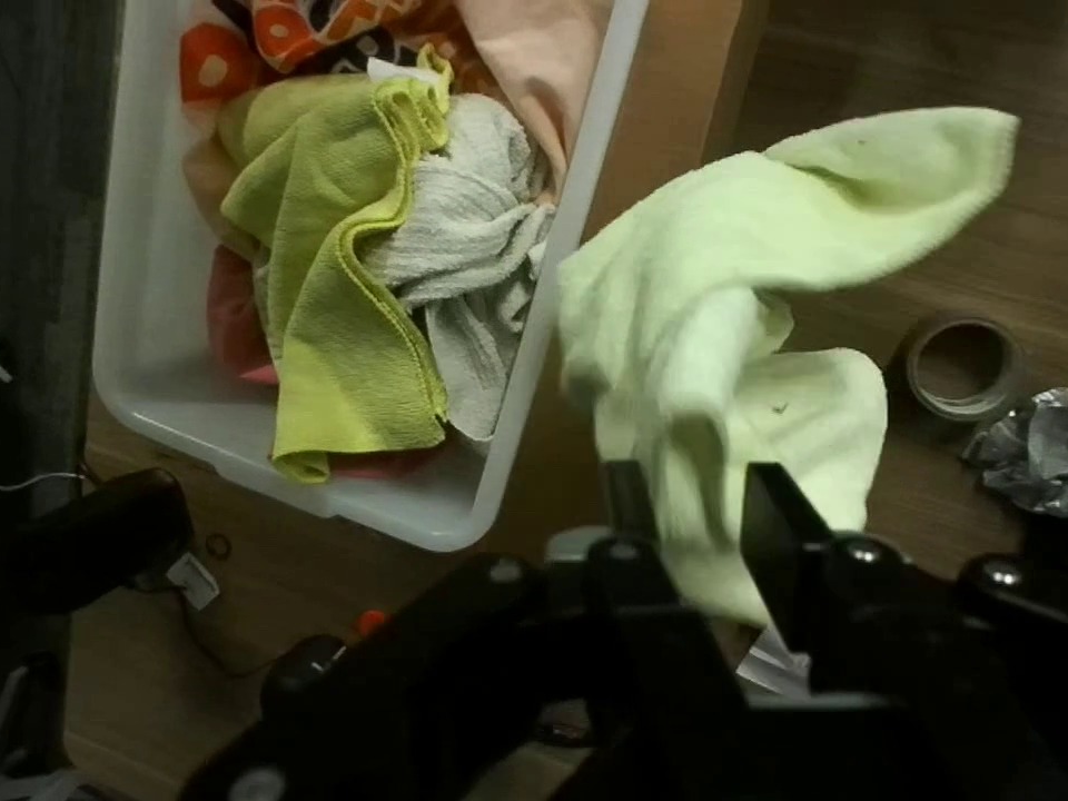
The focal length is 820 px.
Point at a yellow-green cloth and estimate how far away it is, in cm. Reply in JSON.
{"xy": [328, 135], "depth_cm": 42.4}
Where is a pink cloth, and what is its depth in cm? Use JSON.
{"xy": [536, 37], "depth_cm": 41.0}
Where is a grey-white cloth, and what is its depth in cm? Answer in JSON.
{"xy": [452, 259], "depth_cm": 40.0}
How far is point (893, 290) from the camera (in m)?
0.708
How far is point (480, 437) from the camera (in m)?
0.462
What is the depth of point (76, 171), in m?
1.745
